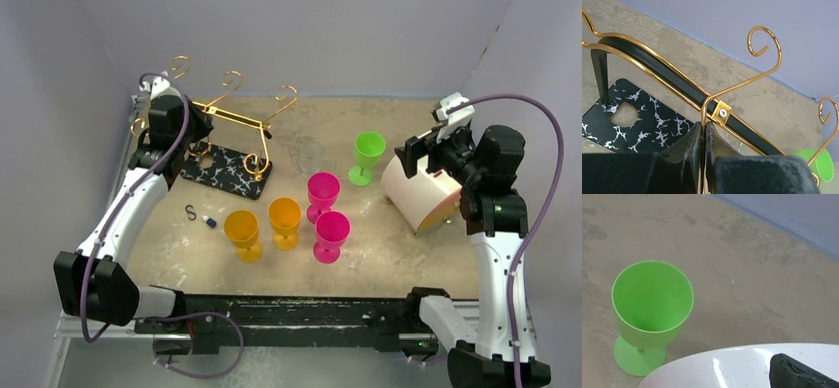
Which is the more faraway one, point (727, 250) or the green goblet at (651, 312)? point (727, 250)
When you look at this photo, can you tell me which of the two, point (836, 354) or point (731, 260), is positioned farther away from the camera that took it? point (731, 260)
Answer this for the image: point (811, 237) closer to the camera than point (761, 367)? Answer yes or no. no
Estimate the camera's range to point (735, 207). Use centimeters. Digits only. 68.4
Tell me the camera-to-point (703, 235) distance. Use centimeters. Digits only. 63.2
